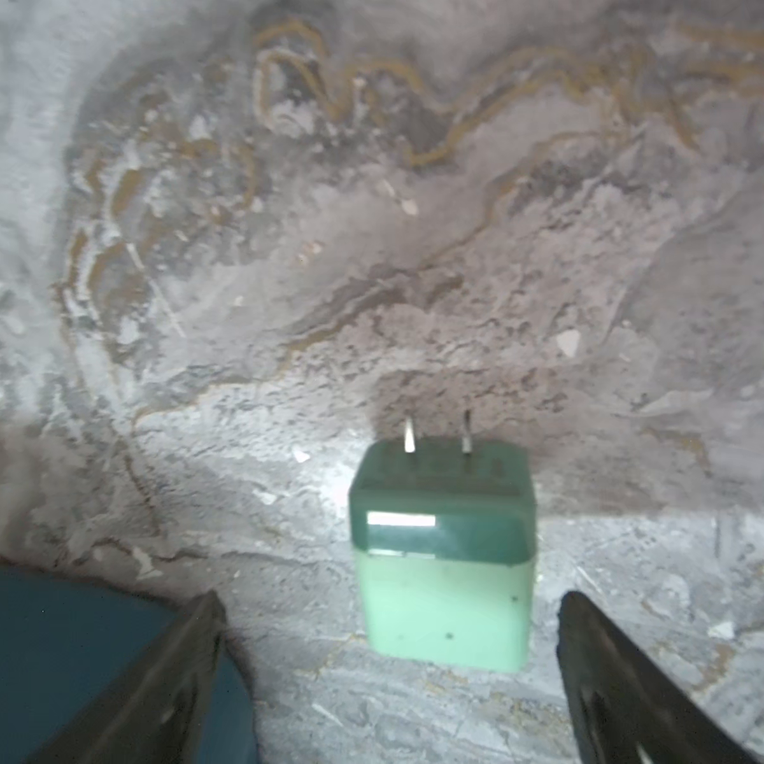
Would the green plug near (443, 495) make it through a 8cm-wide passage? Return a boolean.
True
